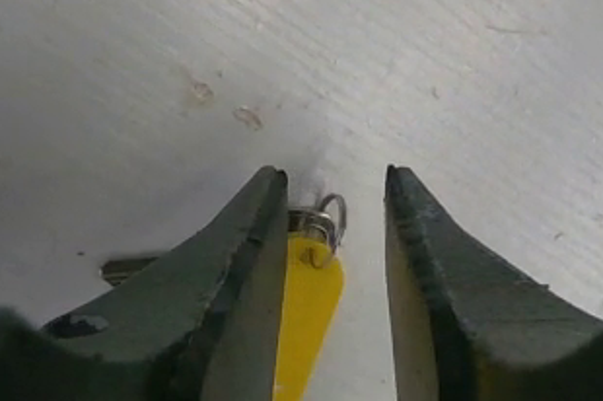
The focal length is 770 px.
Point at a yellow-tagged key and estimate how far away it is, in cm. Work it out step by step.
Location: (314, 271)
Edge pixels: (302, 396), (322, 201)
Apparent size = √((322 - 302)² + (396 - 201)²) = 196 px
Real size ≈ 4.7 cm
Depth = focal length · real size / apparent size = 770 · 4.7 / 196 = 18.5 cm
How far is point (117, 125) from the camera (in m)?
0.162
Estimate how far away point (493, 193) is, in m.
0.189
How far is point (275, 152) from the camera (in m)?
0.173
